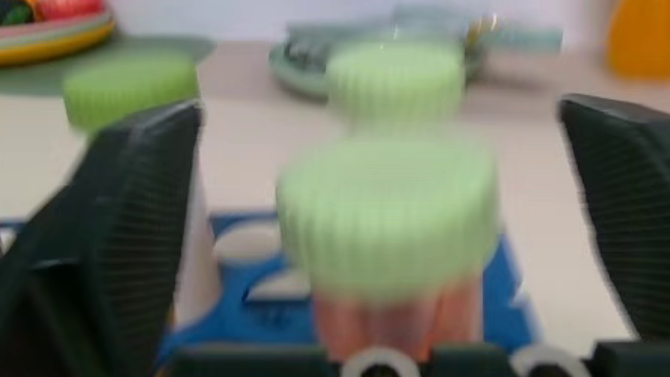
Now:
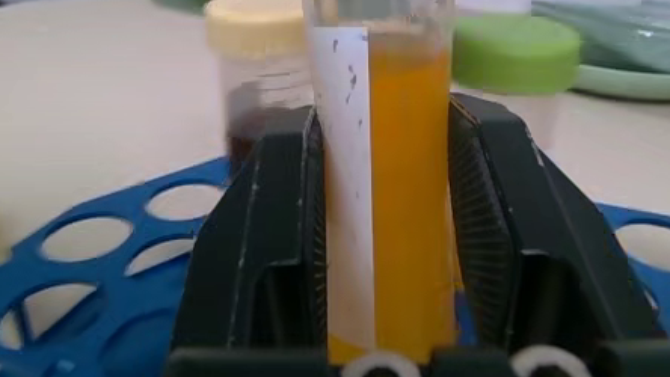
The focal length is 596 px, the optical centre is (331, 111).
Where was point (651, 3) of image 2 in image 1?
[400, 8]
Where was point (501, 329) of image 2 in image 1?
on the gripper
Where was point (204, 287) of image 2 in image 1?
on the gripper
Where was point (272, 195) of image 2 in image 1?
on the gripper
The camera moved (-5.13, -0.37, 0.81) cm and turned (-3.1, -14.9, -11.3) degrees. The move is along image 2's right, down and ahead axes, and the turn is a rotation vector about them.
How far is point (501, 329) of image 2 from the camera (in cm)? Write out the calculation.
Same point in image 1: it moves with the camera, so can't triangulate
Depth by eye ~ 6.8 cm
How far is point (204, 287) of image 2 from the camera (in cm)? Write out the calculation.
Same point in image 1: it moves with the camera, so can't triangulate
Depth by eye ~ 6.4 cm
